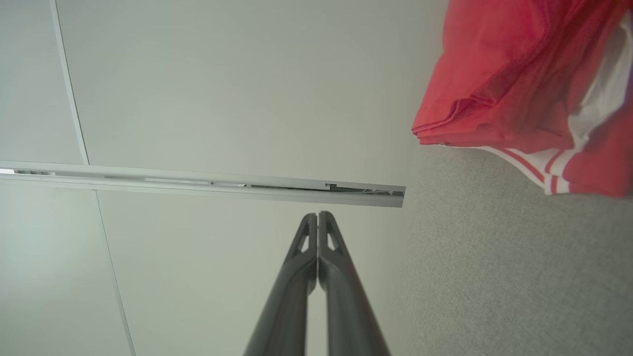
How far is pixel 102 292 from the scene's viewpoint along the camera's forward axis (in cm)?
80.5

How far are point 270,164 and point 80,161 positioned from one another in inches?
21.52

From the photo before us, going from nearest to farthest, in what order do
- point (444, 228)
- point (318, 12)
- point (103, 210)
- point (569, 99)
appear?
point (569, 99) → point (444, 228) → point (318, 12) → point (103, 210)

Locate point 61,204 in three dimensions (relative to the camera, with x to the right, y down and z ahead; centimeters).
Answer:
(-77.3, 8.4, 71.0)

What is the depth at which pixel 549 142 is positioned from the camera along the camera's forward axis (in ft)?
0.46

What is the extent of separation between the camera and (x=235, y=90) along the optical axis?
650 millimetres

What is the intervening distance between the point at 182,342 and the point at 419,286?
0.96 metres

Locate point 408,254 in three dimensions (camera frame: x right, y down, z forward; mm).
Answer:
(148, 125, 387)

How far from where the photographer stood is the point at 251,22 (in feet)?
1.97

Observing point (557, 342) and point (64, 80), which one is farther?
point (64, 80)

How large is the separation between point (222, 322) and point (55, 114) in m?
0.81

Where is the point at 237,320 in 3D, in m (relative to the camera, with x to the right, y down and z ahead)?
(-0.275, 0.508, 0.851)

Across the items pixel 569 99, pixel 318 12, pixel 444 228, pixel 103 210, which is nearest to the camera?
pixel 569 99

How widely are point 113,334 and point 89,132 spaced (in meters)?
0.72

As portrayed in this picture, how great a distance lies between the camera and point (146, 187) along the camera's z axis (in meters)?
0.71

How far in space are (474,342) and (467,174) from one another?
0.497 feet

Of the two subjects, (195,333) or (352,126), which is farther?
(195,333)

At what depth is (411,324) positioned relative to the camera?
0.35 m

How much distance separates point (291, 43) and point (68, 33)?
0.57 meters

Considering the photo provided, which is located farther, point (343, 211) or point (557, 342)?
point (343, 211)

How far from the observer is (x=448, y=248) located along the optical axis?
0.859ft

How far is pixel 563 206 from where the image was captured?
0.466ft

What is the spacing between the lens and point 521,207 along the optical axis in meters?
0.17
